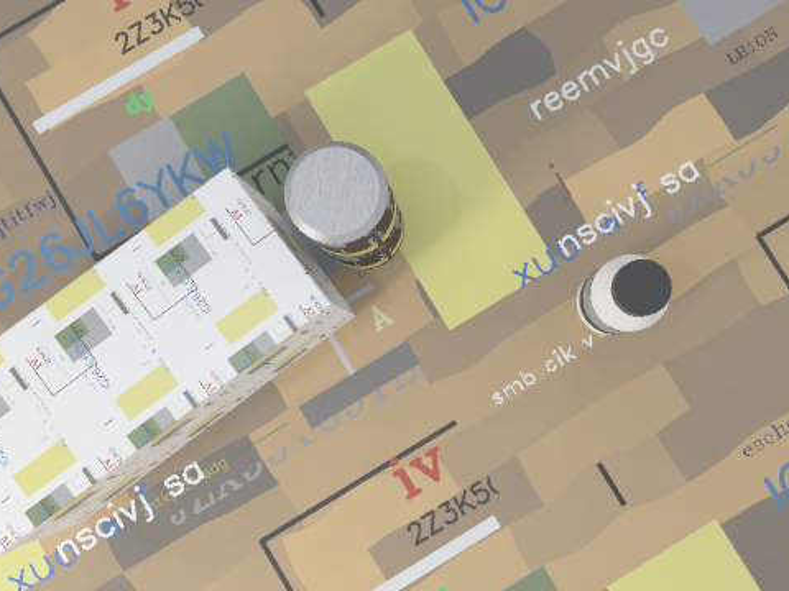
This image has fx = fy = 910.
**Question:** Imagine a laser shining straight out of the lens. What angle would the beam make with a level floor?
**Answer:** 84 degrees

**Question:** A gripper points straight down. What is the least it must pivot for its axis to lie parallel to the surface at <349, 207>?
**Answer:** 90 degrees

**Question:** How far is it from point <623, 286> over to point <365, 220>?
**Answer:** 5.5 inches

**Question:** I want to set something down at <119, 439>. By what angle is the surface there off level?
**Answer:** 0 degrees

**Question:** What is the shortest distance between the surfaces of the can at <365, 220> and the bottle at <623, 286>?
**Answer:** 4.6 inches

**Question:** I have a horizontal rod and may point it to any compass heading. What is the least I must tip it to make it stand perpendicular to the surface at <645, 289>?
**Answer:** 90 degrees

